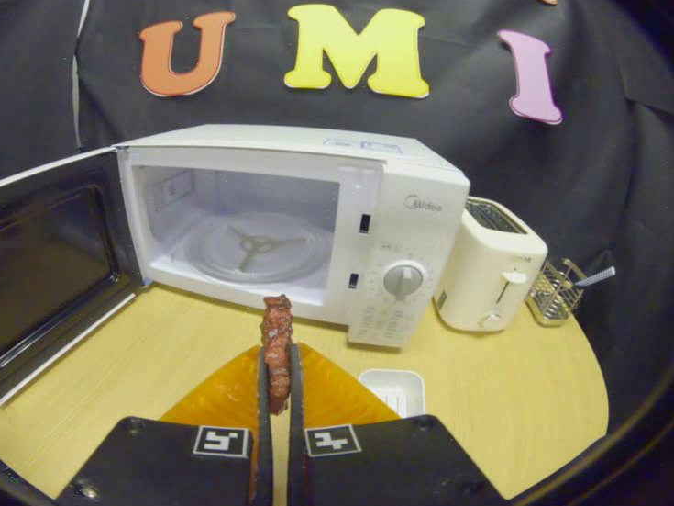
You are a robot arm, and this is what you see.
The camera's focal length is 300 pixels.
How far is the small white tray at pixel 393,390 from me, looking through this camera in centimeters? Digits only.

27.9

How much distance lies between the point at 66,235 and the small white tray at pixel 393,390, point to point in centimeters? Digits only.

40.7

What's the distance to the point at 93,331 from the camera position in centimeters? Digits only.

27.5

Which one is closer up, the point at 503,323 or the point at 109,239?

point at 109,239

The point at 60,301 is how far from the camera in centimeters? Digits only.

22.2

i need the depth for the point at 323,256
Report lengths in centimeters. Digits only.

46.2

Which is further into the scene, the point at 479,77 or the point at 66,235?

point at 479,77

